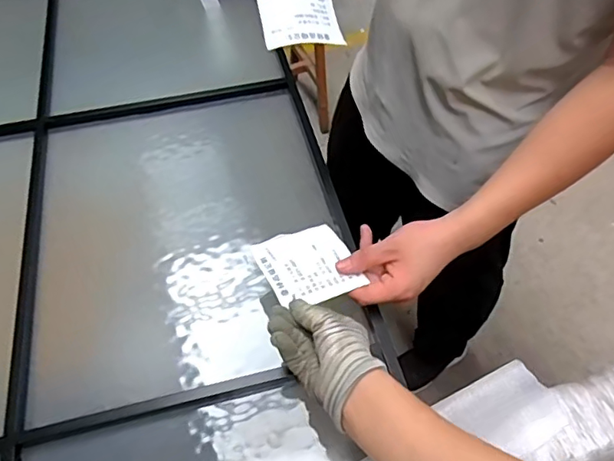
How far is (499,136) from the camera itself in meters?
0.732

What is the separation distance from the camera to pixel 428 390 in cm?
147.5

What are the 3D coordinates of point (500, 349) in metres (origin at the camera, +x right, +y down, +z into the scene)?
(0.576, 0.354, 1.565)

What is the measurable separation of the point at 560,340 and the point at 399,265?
1.263 metres

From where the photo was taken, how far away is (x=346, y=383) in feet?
1.490

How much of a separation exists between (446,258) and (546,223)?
4.702ft

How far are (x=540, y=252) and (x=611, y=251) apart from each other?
0.800 ft

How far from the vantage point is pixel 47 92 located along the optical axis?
2.893 feet

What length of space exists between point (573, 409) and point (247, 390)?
0.345m

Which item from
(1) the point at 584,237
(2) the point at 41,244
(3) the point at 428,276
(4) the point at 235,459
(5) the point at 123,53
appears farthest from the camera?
(1) the point at 584,237

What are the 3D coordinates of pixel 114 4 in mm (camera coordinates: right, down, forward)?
(-360, -424, 1044)

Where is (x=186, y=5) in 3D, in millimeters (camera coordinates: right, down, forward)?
(-225, -424, 1040)

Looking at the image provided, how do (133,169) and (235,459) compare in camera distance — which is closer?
(235,459)

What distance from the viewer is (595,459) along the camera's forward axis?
1.741ft

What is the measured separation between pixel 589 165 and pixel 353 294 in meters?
0.283

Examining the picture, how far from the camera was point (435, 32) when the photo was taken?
0.687 metres

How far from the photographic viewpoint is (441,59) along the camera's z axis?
2.286 feet

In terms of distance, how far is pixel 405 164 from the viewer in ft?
2.892

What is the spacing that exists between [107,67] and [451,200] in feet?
2.032

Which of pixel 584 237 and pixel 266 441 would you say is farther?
pixel 584 237

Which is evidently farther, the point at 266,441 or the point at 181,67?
the point at 181,67

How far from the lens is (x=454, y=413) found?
463mm

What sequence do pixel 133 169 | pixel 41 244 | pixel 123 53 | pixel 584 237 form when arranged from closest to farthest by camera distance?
pixel 41 244 < pixel 133 169 < pixel 123 53 < pixel 584 237
